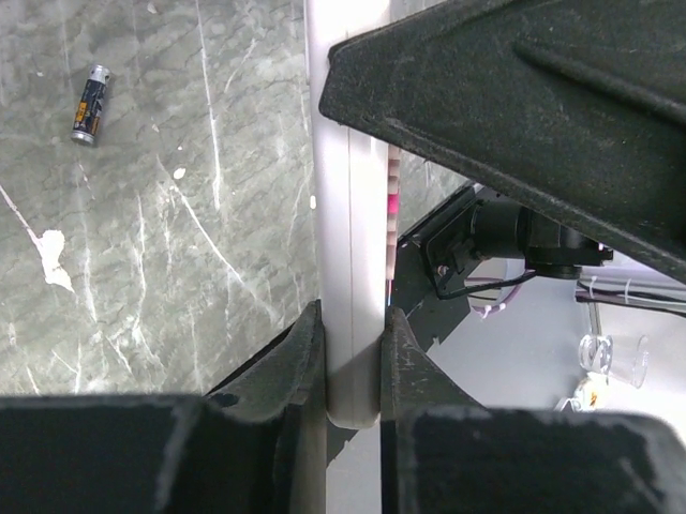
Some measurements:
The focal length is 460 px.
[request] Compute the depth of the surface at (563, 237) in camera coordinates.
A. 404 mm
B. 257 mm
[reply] A. 404 mm
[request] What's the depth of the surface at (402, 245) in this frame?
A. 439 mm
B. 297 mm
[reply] A. 439 mm
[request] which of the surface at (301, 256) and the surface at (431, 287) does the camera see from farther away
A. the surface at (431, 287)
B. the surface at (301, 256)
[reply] A. the surface at (431, 287)
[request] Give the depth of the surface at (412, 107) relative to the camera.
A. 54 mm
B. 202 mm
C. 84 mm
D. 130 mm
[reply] C. 84 mm
